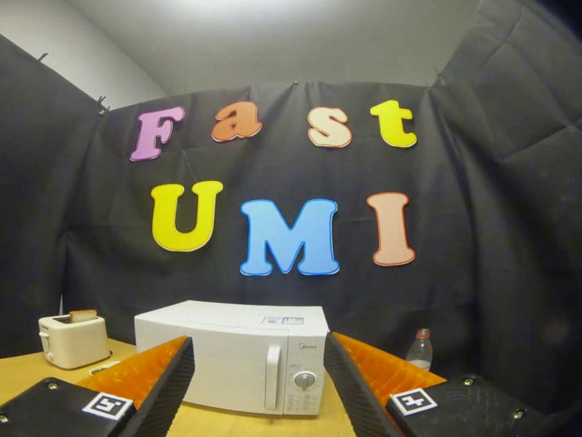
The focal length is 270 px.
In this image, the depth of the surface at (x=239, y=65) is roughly 205.6 centimetres.
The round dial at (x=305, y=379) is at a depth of 39.9 centimetres.
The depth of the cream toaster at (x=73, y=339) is 48.8 centimetres.
